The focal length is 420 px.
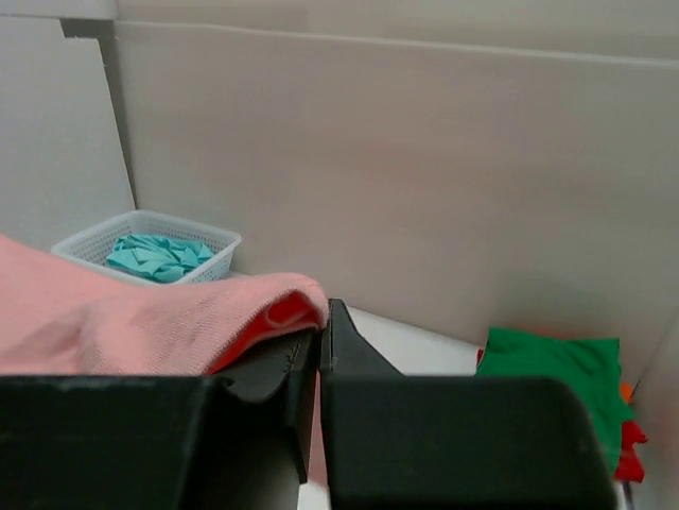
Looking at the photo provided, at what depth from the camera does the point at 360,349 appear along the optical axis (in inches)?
3.73

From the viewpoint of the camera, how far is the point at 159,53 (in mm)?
877

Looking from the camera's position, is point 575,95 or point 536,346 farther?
point 536,346

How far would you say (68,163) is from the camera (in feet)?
2.951

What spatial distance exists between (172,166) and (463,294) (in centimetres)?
72.6

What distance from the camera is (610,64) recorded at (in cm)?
59.2

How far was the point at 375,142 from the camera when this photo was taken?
771mm

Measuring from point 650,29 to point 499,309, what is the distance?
504 millimetres

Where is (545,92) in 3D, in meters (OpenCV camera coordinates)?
(0.318, -0.260, 0.635)

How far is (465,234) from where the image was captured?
30.49 inches

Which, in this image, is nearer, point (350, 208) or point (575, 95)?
point (575, 95)

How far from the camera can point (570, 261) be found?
0.722 m

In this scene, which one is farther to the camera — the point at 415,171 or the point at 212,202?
the point at 212,202

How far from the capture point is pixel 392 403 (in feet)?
0.111

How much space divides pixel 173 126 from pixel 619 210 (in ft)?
2.951

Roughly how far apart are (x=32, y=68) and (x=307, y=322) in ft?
3.209

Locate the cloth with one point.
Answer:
(127, 319)

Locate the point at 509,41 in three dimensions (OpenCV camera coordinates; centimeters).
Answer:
(28.0, -36.1, 67.8)
